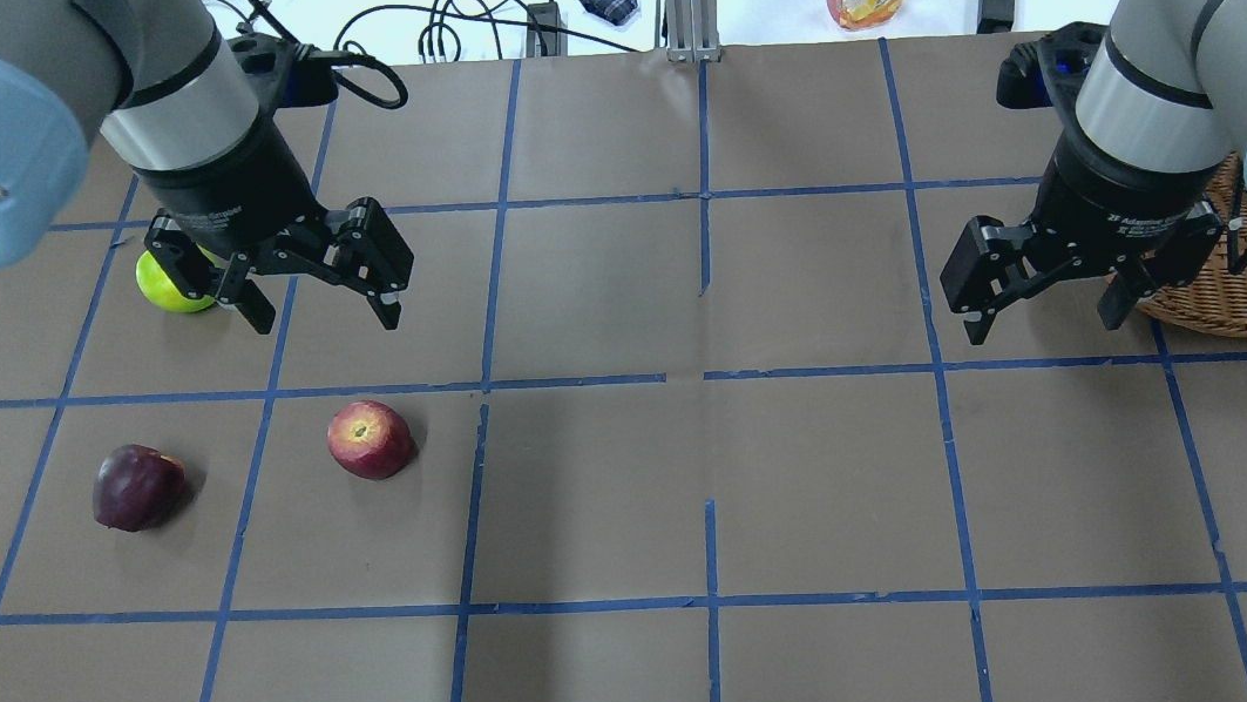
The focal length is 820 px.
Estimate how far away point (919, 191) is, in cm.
96.8
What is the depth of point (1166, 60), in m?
0.341
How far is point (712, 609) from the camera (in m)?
0.779
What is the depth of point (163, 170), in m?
0.420
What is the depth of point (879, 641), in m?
0.766
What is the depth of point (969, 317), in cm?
52.5
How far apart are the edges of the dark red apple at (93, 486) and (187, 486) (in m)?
0.079
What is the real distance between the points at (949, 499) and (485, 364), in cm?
51.1
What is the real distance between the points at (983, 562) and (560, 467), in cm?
43.0
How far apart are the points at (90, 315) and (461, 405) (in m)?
0.473
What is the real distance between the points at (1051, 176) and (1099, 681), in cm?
51.7
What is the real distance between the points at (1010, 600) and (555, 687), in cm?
43.4
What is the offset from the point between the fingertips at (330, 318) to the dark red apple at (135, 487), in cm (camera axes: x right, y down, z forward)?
-28.1, 14.7, 20.8
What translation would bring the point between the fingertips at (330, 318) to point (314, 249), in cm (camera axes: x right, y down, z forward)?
2.5, -3.6, -7.8
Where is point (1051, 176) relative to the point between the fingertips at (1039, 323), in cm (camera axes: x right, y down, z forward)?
-4.4, -6.8, -11.6
